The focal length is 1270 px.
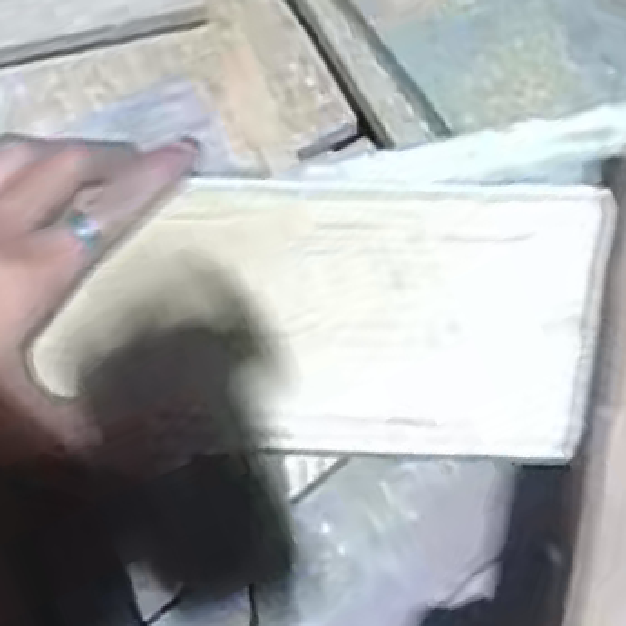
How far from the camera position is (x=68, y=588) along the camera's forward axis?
2.272 ft

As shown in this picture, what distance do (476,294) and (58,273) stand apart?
152 millimetres

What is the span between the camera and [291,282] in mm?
481

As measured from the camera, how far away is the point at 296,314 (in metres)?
0.478

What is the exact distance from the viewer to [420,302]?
18.71 inches

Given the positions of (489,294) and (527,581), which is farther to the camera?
(527,581)

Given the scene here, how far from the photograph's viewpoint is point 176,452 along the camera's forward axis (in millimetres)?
484

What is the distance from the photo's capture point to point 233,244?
0.486 metres

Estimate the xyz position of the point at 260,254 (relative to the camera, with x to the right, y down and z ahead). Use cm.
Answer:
(-2.0, -2.2, 48.4)

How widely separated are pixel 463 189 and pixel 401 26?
4.76 inches

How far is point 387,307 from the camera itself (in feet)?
1.563

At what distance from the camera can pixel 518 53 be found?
575 millimetres

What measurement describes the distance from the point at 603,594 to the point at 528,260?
0.126 m

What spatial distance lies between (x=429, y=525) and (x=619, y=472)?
0.434ft

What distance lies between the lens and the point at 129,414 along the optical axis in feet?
1.569

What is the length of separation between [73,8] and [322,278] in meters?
0.217

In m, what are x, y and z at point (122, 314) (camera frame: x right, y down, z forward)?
(-0.071, 0.000, 0.483)

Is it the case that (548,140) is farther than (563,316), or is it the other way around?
(548,140)

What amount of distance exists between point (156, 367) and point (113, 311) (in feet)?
0.089

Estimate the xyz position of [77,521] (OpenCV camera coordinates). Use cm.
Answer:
(-12.5, 11.1, 69.8)
